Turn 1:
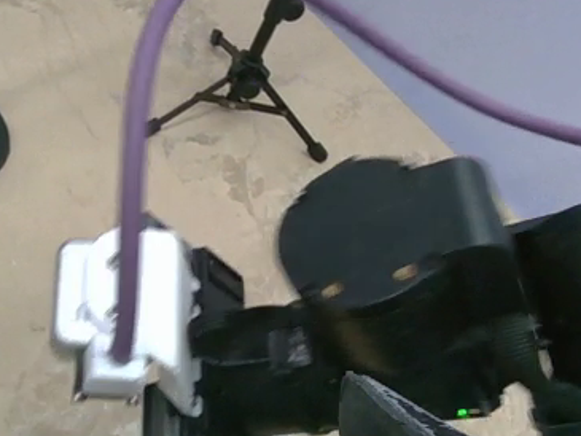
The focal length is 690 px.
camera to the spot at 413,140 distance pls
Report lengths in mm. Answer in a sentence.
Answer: The spot at 413,140 is at a depth of 839 millimeters.
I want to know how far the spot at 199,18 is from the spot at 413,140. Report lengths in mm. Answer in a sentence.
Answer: The straight-line distance between the spot at 199,18 and the spot at 413,140 is 286 millimeters.
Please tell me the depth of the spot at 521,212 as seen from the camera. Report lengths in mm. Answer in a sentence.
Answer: The distance between the camera and the spot at 521,212 comes out to 849 millimeters.
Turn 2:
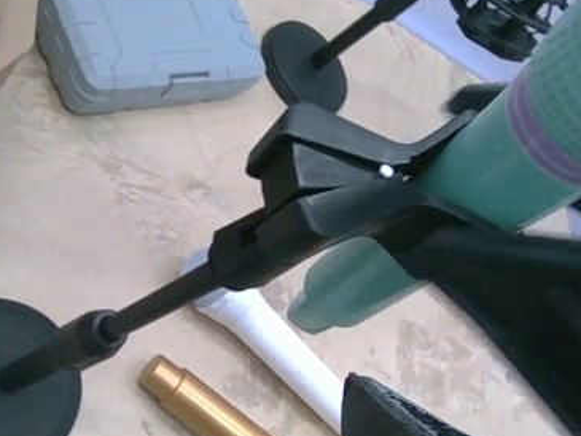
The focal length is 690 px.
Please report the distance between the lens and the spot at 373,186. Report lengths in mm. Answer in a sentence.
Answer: Looking through the camera, the spot at 373,186 is about 187 millimeters away.
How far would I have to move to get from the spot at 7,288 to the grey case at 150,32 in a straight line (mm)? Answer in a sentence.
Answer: A string stretched from the spot at 7,288 to the grey case at 150,32 would measure 234 millimeters.
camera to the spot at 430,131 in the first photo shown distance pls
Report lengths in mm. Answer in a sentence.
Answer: Along the camera's viewing axis, the spot at 430,131 in the first photo shown is 864 millimeters out.
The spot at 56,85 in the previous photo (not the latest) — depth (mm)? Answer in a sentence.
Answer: The range from the camera to the spot at 56,85 in the previous photo (not the latest) is 653 millimeters.
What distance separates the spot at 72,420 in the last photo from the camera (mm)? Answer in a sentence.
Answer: The distance between the lens and the spot at 72,420 in the last photo is 412 millimeters.
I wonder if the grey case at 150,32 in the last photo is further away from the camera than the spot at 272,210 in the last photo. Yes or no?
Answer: yes
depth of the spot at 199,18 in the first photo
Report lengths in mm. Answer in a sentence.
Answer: The image puts the spot at 199,18 in the first photo at a depth of 809 millimeters.
